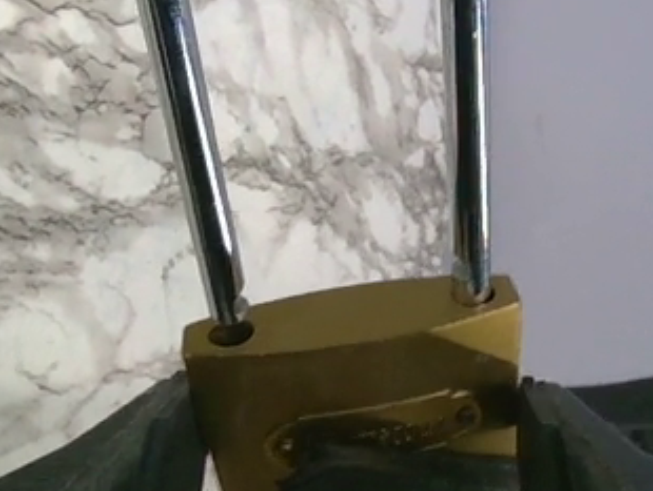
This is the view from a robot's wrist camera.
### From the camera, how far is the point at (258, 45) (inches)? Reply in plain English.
The point at (258, 45) appears at a camera distance of 19.4 inches.

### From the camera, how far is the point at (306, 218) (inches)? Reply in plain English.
The point at (306, 218) appears at a camera distance of 21.6 inches.

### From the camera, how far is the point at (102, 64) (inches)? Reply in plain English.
The point at (102, 64) appears at a camera distance of 15.1 inches.

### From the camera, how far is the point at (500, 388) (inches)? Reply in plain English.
The point at (500, 388) appears at a camera distance of 5.6 inches.

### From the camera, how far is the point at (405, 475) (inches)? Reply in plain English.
The point at (405, 475) appears at a camera distance of 5.6 inches.

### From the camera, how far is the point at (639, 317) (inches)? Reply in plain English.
The point at (639, 317) appears at a camera distance of 28.3 inches.

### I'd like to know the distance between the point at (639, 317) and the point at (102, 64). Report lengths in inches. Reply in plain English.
A straight line from the point at (639, 317) to the point at (102, 64) would be 20.8 inches long.

